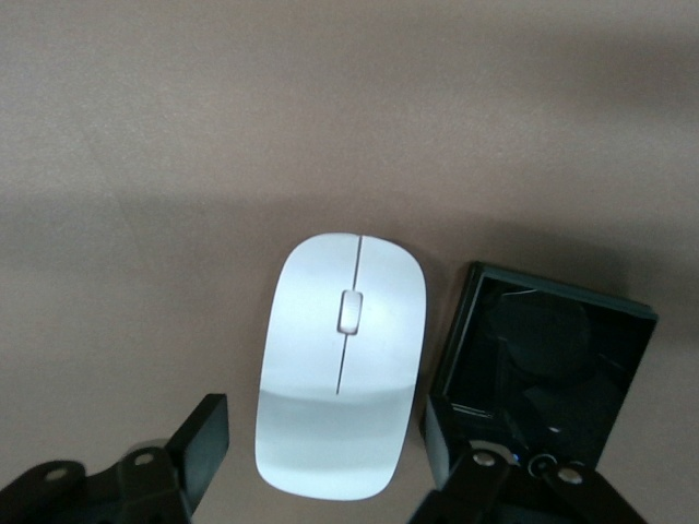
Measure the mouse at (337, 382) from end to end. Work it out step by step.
Physical size: about 10.2 cm
Opposite edges: (320, 497), (360, 235)
Size in pixels = sqrt((360 - 320)^2 + (497 - 235)^2) = 265 px
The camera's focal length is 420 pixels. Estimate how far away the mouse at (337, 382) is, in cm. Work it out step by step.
Distance from the camera = focal length * physical size / size in pixels = 420 * 10.2 / 265 = 16.2 cm
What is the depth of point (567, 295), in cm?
15.9
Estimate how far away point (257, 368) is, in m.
0.17
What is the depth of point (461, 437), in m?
0.12
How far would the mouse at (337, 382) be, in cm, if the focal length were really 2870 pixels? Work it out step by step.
Distance from the camera = focal length * physical size / size in pixels = 2870 * 10.2 / 265 = 110.5 cm
